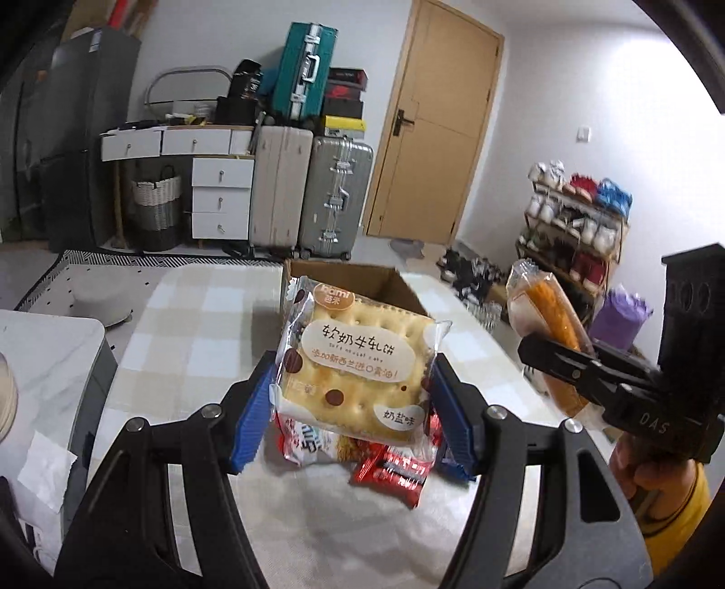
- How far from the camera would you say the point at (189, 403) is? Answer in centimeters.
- Estimated at 27.9cm.
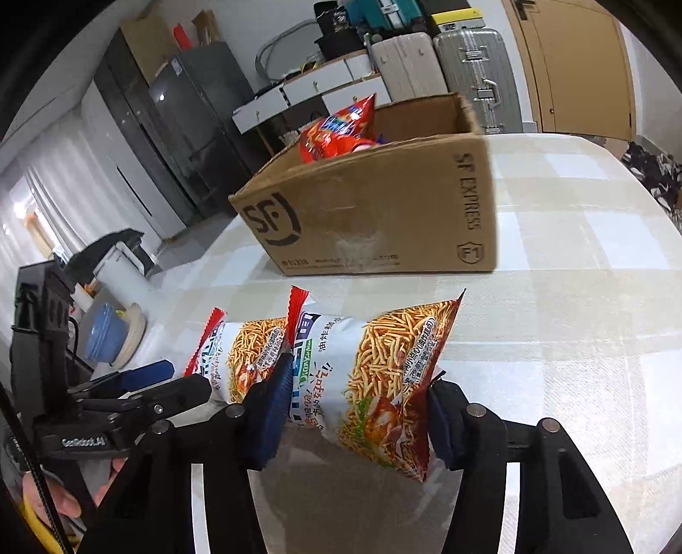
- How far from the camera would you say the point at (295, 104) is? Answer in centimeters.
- Estimated at 129.1cm.
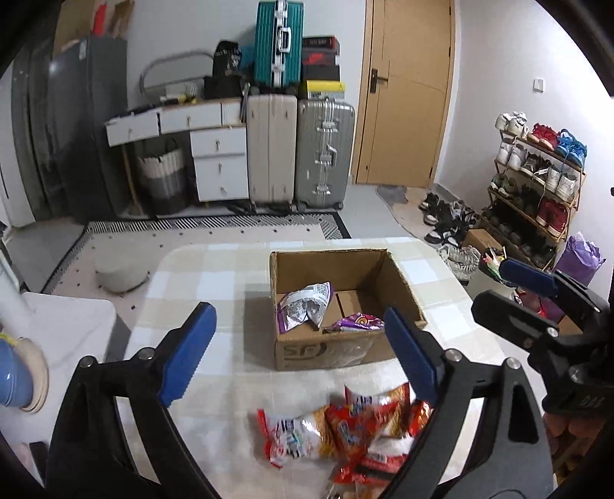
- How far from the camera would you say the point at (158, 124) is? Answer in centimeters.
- Estimated at 109.5cm.
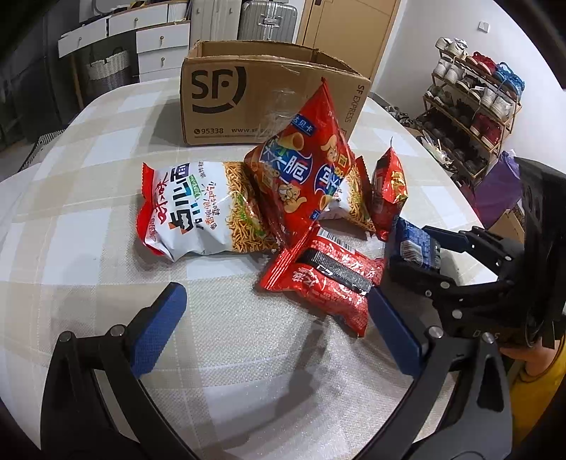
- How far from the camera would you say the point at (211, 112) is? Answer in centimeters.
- Estimated at 16.6cm.
